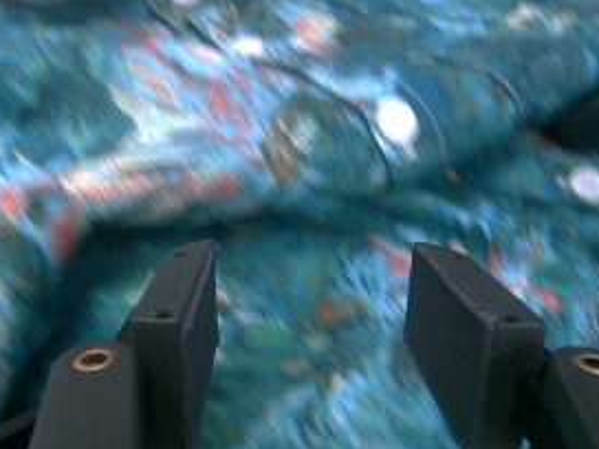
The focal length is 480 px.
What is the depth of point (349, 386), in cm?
12.5
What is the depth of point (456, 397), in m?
0.081
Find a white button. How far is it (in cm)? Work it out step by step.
Position in the image: (395, 117)
Edge pixels: (377, 121), (417, 121)
Apparent size = 417 - 377 = 40 px
True size ~ 1.3 cm
Distance from the camera = focal length * true size / apparent size = 480 * 1.3 / 40 = 15.6 cm
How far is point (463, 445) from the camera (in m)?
0.079
